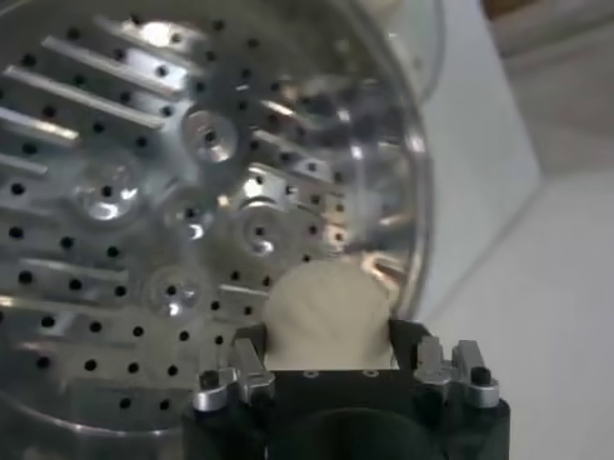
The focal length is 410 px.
I need to know: is point (121,264) over 30 centimetres from the camera? Answer yes or no.
=> no
Compute the depth of the shiny holed tray located at (134,200) in camera coordinates.
=> Relative to the camera, the shiny holed tray located at (134,200) sits at a depth of 25.7 centimetres.
Out of point (19,390) and point (230,34), which one is the farther away?
=> Of point (19,390) and point (230,34), the one with the larger depth is point (230,34).
What's the depth of point (300,85) in this frame?
=> As far as I can tell, point (300,85) is 31.2 centimetres from the camera.
What's the distance from my viewpoint to point (502,345)?
=> The camera is separated from point (502,345) by 51.2 centimetres.
Along the viewing direction, how far away is point (465,273)?
=> Measured from the camera, point (465,273) is 63.6 centimetres away.
